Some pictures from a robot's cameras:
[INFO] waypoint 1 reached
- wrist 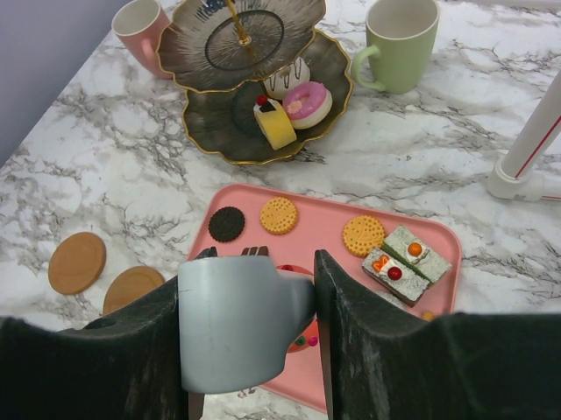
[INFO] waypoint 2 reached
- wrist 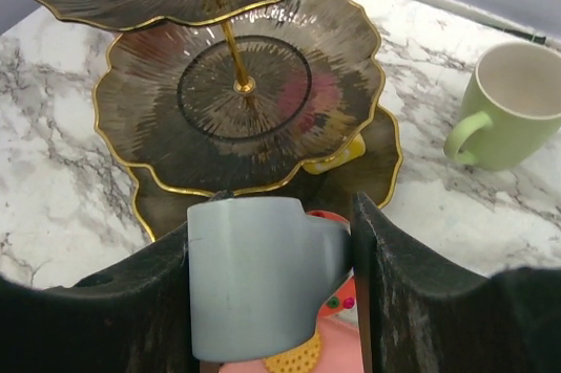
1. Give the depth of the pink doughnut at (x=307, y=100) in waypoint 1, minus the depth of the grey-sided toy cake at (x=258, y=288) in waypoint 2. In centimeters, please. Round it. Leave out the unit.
36
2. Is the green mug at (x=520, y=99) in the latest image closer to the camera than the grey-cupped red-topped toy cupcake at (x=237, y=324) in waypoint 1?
No
